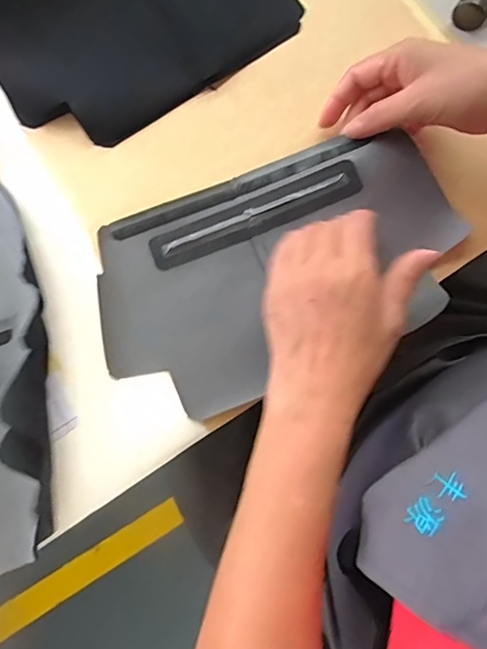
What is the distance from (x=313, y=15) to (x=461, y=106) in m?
0.168

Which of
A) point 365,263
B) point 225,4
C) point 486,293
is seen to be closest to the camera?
point 365,263

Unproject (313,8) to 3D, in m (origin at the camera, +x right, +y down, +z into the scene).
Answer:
(0.063, -0.286, 0.410)

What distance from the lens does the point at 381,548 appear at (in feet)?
0.871

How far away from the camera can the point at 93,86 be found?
38.2 centimetres

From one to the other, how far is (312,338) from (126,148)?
0.768ft

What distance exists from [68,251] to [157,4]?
22.0cm

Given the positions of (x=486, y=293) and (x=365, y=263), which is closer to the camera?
(x=365, y=263)

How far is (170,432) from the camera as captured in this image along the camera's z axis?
0.368 m

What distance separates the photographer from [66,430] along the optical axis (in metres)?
0.363

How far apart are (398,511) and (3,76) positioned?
0.427 m

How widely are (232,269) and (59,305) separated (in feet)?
0.460

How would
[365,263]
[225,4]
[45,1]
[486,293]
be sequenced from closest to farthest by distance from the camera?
[365,263] → [45,1] → [225,4] → [486,293]

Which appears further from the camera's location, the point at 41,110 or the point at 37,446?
the point at 41,110

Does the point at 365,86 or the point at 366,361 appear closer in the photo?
the point at 366,361

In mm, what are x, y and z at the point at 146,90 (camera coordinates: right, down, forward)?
(-85, -204, 394)

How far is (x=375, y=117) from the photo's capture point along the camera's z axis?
1.205 feet

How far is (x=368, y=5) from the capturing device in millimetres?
405

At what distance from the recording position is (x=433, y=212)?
1.267 feet

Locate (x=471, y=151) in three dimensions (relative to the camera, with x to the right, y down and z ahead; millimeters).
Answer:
(187, -143, 392)

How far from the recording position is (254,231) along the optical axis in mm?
382

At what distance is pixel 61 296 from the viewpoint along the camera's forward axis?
0.369m

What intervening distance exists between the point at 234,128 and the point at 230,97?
29mm
